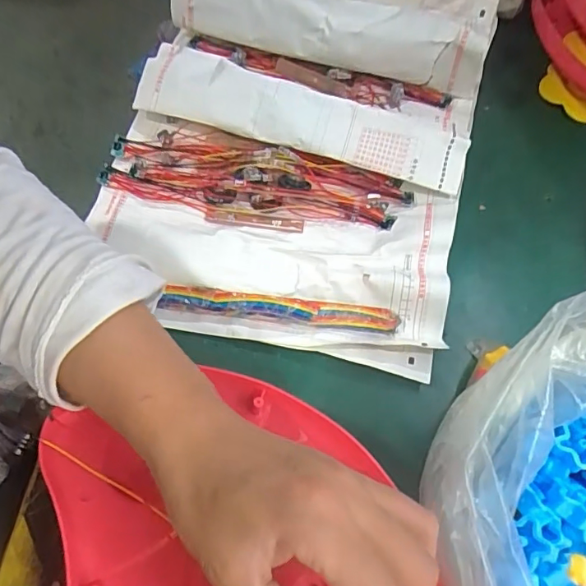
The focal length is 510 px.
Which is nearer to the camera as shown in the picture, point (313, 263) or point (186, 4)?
point (313, 263)

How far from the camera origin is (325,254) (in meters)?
0.40

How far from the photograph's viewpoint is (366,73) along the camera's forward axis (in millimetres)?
509

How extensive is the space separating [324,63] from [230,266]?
9.75 inches

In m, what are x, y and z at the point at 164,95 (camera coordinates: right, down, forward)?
(-0.114, -0.174, 0.455)

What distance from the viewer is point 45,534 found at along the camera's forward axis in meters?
0.29

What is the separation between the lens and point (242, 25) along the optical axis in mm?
553

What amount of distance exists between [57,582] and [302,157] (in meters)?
0.36

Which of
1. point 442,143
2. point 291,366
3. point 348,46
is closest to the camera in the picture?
point 291,366

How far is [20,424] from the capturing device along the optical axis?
1.235 feet

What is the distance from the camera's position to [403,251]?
0.40 metres

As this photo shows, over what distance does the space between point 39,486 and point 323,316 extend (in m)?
0.22

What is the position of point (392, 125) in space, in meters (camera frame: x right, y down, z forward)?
(0.082, -0.139, 0.441)

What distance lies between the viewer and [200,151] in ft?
1.46

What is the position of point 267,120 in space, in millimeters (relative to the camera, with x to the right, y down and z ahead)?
(-22, -147, 444)

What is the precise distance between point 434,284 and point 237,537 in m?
0.25

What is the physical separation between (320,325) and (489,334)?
5.13 inches

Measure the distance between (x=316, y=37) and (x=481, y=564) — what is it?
461 millimetres

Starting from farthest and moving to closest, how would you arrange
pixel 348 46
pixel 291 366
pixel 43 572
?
pixel 348 46, pixel 291 366, pixel 43 572

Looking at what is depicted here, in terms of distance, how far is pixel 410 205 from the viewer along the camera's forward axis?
1.434 feet

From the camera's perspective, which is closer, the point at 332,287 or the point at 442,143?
the point at 332,287

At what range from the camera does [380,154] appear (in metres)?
0.43

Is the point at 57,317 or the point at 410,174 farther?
the point at 410,174
